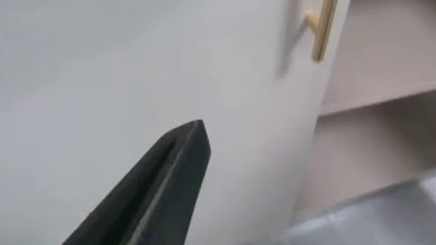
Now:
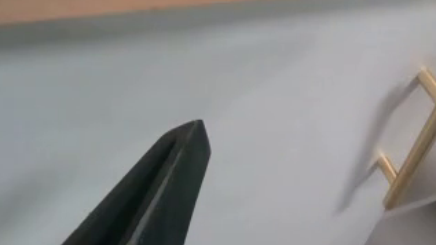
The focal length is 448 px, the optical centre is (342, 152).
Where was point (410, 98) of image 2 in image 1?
out of view
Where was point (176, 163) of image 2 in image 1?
on the gripper
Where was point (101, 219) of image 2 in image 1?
on the gripper
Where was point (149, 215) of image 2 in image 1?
on the gripper
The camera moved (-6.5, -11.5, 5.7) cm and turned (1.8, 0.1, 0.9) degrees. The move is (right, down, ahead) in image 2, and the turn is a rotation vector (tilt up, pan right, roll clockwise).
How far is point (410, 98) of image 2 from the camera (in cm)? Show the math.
In image 1: out of view, so can't triangulate
Depth ≈ 30.3 cm
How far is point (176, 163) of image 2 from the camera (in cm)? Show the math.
In image 1: it moves with the camera, so can't triangulate
Depth ≈ 10.4 cm
